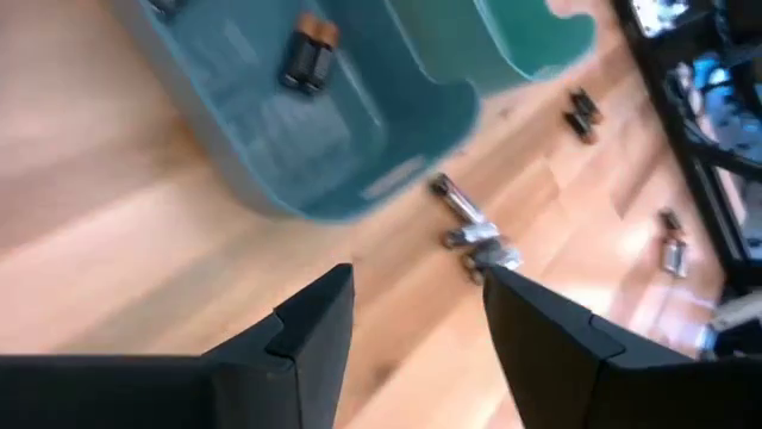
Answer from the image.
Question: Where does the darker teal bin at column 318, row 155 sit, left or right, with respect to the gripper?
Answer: Confirmed: left.

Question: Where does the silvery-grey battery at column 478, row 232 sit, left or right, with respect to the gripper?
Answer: Confirmed: right.

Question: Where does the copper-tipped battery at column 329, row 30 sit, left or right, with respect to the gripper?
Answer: Confirmed: left.

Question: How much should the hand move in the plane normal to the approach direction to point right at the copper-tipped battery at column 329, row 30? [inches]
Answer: Shift 1.8 in left and 3.3 in up.

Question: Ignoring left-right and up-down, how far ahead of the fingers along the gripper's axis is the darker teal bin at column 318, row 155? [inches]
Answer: 5.7 in forward.

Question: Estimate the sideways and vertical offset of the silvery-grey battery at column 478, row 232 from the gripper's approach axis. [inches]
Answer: Go 2.4 in right and 2.2 in down.

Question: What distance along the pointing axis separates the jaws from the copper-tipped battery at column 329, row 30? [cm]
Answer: 17.4 cm along the approach axis.

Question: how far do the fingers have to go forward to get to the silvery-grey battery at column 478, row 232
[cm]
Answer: I'd say 18.0 cm.

